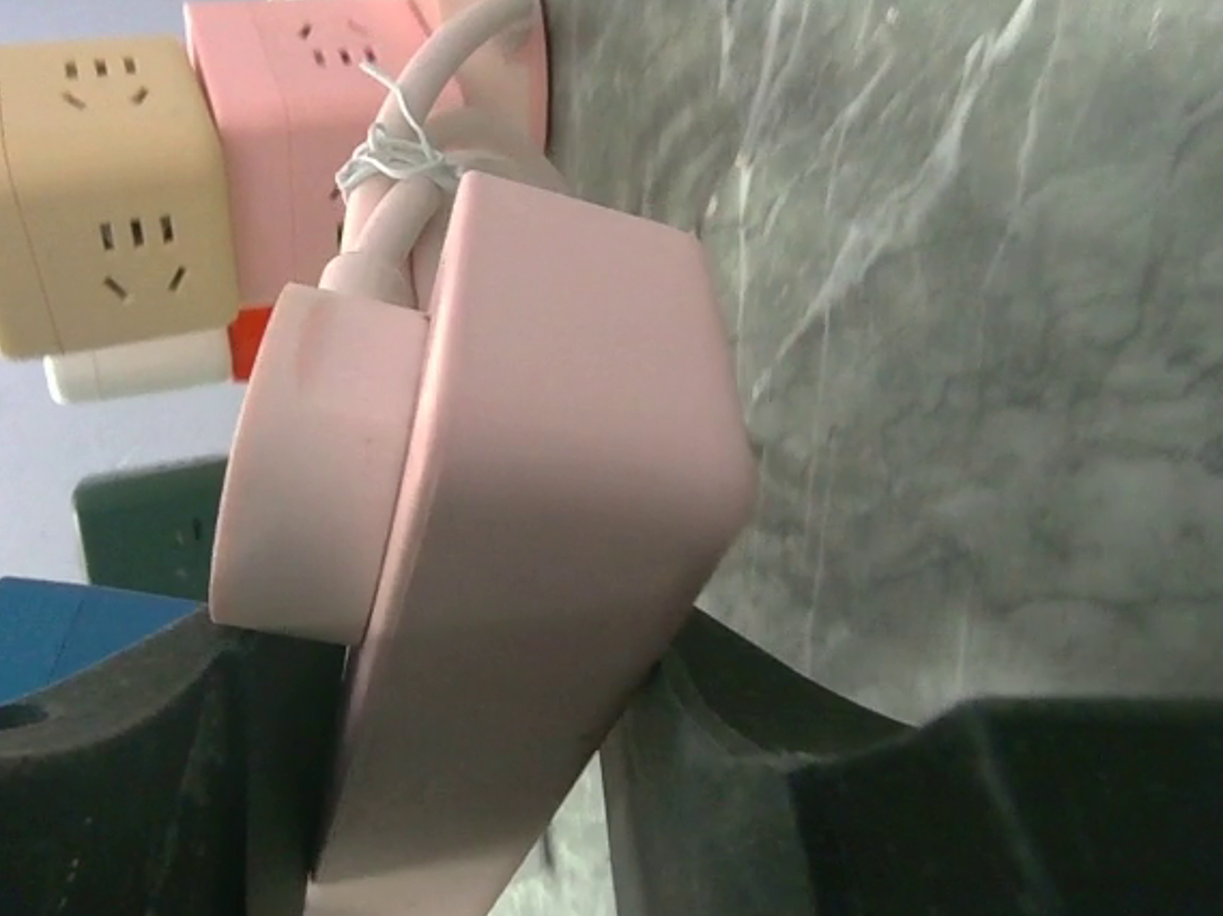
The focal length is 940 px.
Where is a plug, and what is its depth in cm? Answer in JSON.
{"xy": [80, 175], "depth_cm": 19.8}
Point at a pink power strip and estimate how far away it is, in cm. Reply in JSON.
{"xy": [491, 491], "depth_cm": 7.8}
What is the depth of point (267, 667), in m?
0.10
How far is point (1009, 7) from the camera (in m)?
0.11
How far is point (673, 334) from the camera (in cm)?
8.8
